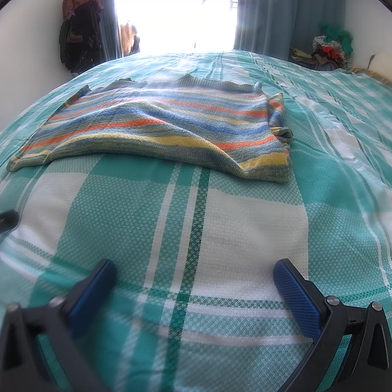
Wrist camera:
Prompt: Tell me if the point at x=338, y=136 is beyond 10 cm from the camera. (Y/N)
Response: Y

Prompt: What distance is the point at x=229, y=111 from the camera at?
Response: 19.9 cm

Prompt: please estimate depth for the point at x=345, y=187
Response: 12.5 cm

